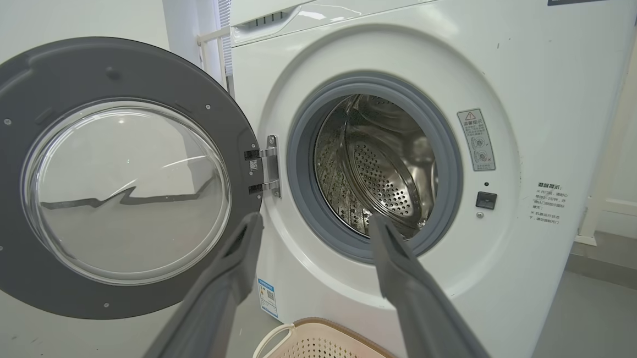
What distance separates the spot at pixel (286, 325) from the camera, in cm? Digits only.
55.7
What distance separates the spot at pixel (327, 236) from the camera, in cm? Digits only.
57.0
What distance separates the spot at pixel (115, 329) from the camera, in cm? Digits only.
74.2
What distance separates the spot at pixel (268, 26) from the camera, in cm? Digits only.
51.9
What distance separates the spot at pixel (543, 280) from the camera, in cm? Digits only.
33.4
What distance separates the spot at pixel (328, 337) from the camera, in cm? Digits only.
58.1
